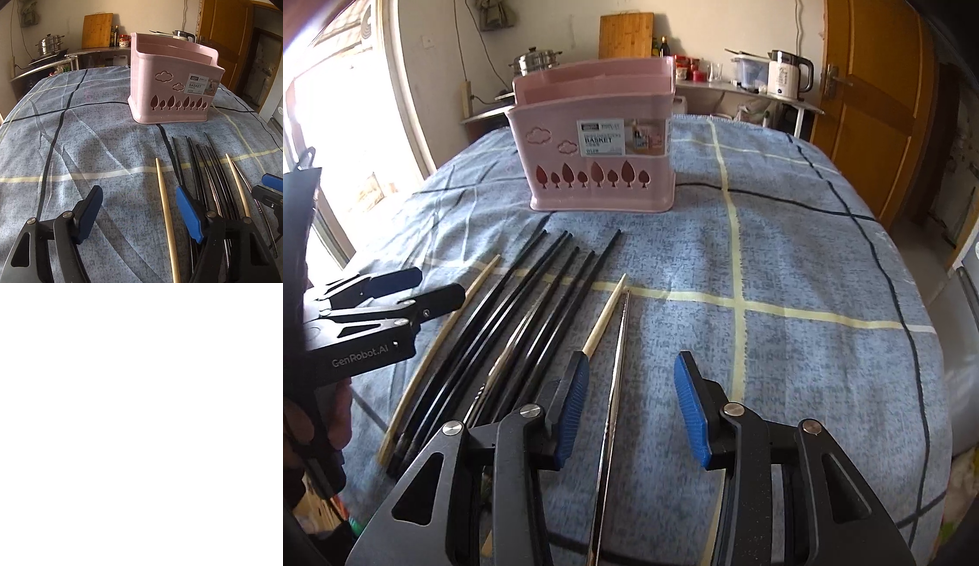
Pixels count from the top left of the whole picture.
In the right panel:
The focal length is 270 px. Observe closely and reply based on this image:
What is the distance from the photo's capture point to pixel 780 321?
0.500 ft

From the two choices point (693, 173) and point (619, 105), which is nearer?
point (619, 105)

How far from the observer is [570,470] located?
109 millimetres

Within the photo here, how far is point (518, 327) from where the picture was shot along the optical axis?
0.163 m

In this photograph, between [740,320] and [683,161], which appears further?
[683,161]

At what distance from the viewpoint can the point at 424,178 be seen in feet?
3.506

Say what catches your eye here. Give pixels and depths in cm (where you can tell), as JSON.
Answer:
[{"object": "metal chopstick", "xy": [613, 392], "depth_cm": 13.5}, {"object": "pink plastic basket", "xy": [596, 175], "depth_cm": 22.3}, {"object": "wooden chopstick", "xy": [445, 333], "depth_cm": 16.3}, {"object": "kettle", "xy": [788, 74]}, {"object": "wooden door", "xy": [879, 96]}, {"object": "cloth-covered table", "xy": [805, 262], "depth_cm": 18.2}]

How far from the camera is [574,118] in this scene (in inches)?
7.13

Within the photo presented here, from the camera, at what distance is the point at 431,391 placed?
0.439 feet

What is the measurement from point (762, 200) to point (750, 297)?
0.141 m

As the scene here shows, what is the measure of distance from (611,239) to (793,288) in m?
0.146

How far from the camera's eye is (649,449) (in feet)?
0.374

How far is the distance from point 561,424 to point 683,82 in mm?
1367

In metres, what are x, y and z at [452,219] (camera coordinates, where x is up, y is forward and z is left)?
(0.089, 0.265, 0.215)

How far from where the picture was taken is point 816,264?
18.1 centimetres

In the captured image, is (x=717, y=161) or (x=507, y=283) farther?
(x=717, y=161)

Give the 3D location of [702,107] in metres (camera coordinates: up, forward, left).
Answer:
(1.071, 1.249, -0.423)

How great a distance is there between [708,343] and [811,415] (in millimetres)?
78
